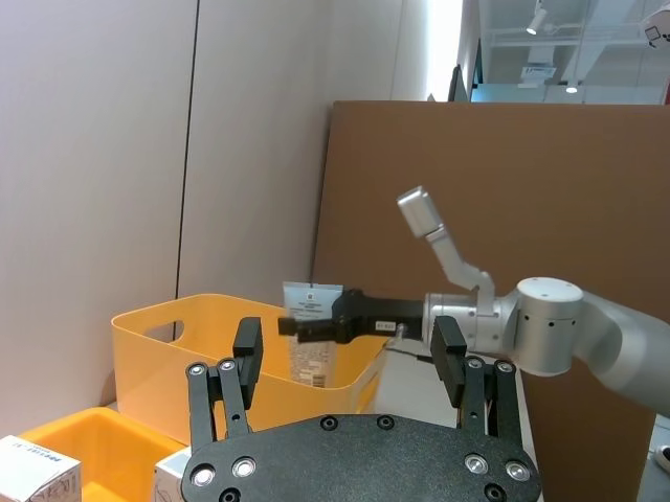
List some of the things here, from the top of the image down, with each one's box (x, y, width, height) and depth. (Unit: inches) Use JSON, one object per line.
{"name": "brown cardboard panel", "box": [314, 101, 356, 401], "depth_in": 29.9}
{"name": "yellow plastic bin", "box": [112, 294, 272, 149], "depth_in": 17.3}
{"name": "yellow plastic bin", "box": [21, 408, 163, 94], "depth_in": 14.1}
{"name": "white box", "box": [152, 447, 39, 55], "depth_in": 10.1}

